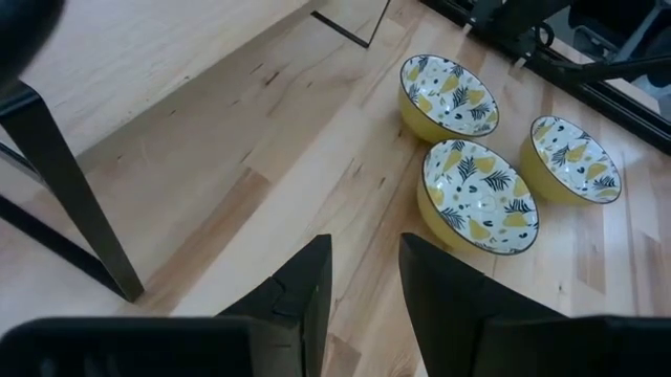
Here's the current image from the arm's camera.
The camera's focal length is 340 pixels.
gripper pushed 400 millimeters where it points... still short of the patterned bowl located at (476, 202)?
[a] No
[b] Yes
a
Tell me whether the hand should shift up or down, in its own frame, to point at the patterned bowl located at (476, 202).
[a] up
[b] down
b
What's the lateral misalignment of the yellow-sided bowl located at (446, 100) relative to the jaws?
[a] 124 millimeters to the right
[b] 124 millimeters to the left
a
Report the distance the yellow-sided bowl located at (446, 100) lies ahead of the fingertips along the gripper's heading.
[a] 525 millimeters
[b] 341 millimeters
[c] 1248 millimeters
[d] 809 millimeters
b
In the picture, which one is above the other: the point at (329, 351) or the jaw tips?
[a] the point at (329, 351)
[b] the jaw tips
b
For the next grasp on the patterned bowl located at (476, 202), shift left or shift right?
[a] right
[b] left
a
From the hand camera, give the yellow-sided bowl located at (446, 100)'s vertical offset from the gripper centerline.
19 millimeters up.
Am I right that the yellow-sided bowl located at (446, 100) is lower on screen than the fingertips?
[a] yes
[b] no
b
